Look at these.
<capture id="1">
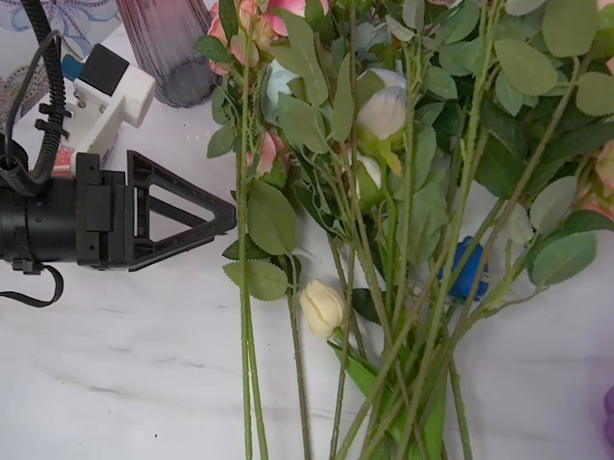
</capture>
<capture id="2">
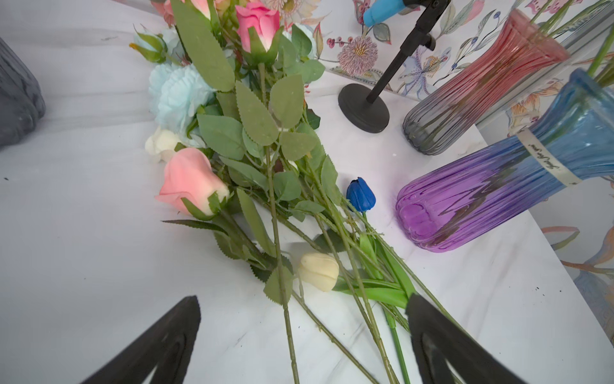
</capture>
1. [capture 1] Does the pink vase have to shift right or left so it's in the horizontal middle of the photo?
right
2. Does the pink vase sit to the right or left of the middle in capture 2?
right
